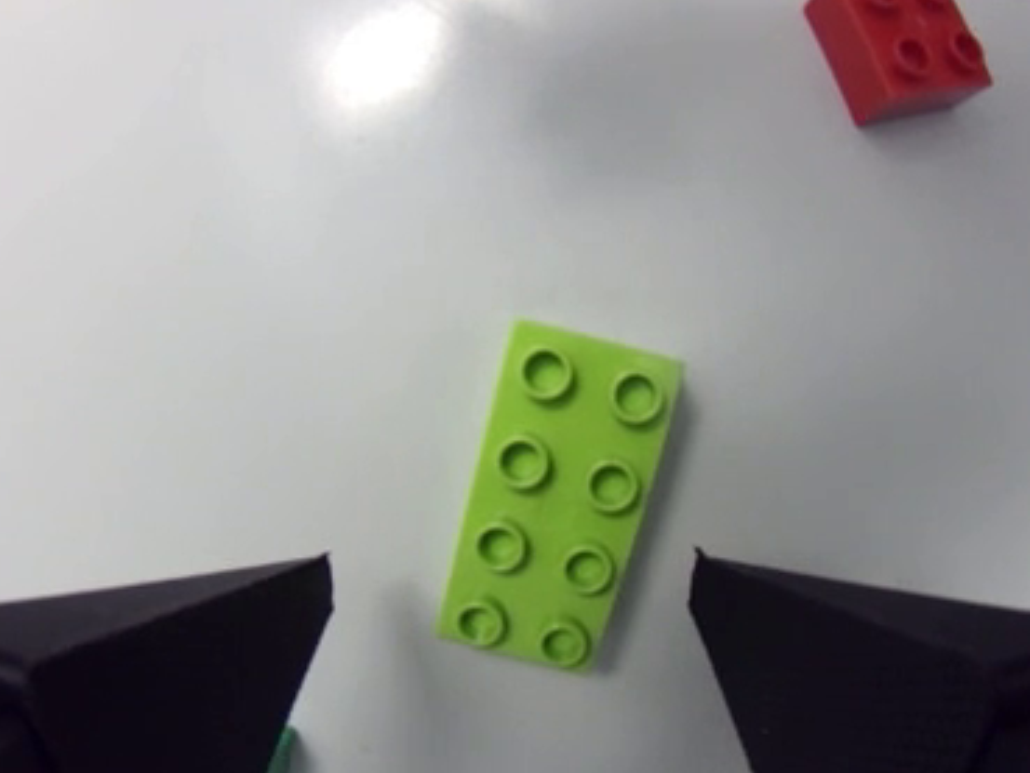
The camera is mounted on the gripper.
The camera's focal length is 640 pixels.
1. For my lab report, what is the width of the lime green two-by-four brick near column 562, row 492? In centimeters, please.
approximately 3.2 cm
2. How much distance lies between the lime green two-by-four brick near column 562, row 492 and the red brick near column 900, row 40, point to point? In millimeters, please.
approximately 115 mm
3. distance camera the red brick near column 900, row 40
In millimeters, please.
approximately 93 mm
